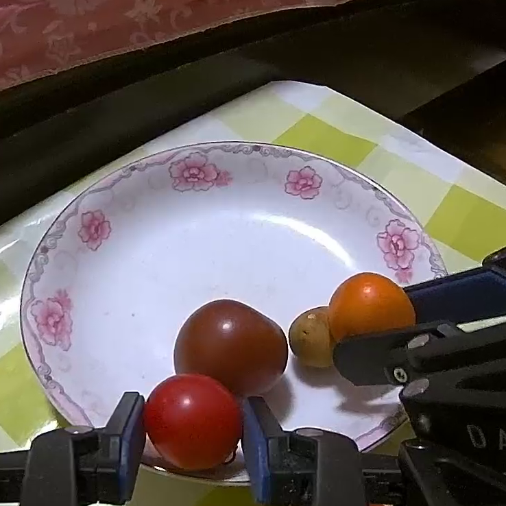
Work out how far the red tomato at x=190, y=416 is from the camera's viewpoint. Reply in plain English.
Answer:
Roughly 13.7 cm from the viewpoint.
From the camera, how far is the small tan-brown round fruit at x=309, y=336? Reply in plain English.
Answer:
Looks like 19.1 cm.
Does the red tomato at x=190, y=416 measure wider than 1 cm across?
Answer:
yes
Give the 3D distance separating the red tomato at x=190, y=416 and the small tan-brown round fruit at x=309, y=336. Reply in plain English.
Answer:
About 7.3 cm, straight-line.
